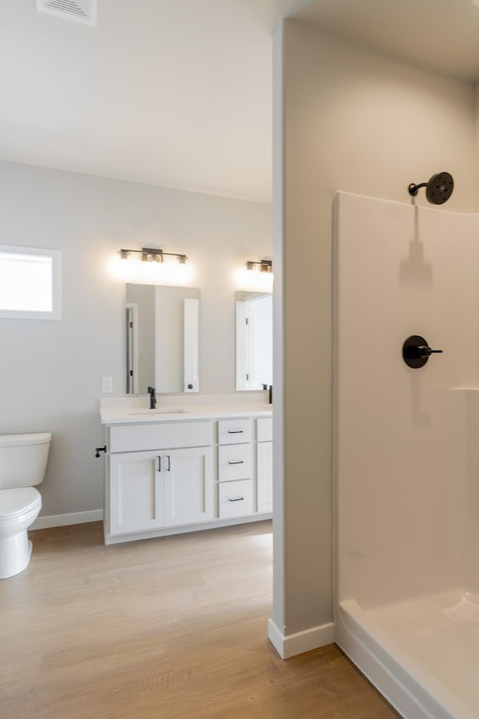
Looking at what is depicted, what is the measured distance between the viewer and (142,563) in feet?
7.79

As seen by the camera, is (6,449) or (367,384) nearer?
(367,384)

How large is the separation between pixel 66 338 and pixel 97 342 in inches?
8.7

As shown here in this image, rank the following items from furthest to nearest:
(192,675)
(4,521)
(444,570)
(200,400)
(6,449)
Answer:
(200,400), (6,449), (4,521), (444,570), (192,675)

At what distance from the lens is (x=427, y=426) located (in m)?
1.78

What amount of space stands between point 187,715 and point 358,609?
0.74 m

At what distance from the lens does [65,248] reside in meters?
2.92

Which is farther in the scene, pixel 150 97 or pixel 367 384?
pixel 150 97

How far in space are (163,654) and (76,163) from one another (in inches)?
119

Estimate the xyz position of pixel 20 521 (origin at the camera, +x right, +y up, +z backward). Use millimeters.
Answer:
(-1219, -899, -2181)

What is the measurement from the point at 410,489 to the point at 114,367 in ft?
7.38

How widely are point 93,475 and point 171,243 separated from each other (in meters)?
1.94

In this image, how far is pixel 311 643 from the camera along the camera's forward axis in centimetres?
162

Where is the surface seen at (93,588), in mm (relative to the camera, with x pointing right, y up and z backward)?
(-782, -1230, -2099)

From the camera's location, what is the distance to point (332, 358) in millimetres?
1660

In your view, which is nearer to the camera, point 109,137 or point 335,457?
point 335,457

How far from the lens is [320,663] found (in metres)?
1.55

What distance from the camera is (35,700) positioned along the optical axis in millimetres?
1385

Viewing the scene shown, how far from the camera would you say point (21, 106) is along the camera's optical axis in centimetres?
219

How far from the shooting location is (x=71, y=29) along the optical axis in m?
1.68

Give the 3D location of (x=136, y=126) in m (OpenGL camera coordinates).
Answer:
(-0.62, 1.41, -2.36)

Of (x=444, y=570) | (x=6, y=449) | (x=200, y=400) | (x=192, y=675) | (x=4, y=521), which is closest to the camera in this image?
(x=192, y=675)

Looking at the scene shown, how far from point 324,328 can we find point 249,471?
5.14 feet
